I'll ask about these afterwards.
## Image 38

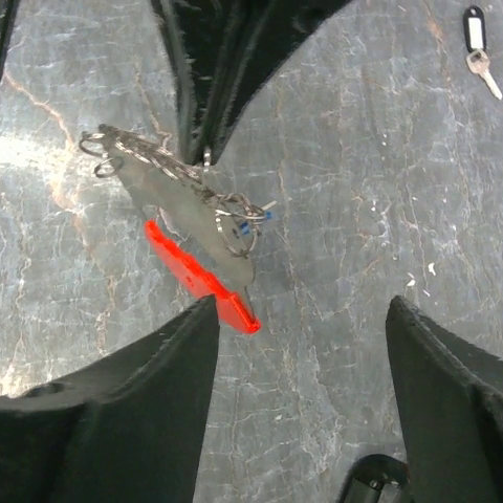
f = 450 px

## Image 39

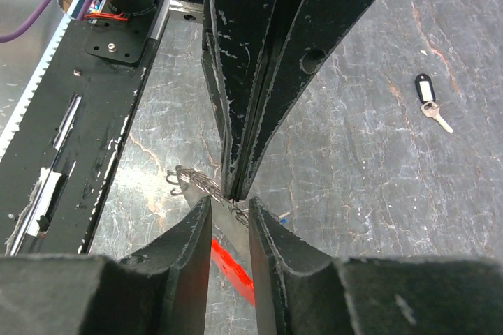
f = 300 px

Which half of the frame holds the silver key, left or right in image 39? right
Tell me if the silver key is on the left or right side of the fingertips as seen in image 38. right
